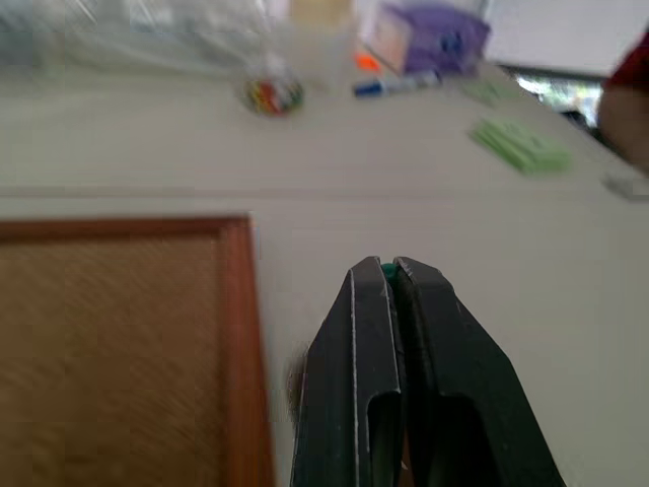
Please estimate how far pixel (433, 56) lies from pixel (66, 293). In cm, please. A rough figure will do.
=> 49
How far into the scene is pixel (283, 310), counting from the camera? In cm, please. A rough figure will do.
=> 20
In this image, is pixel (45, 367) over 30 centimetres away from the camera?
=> No
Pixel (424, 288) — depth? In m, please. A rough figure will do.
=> 0.08
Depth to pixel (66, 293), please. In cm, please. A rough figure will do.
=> 19
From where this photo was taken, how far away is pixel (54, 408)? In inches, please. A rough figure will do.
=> 6
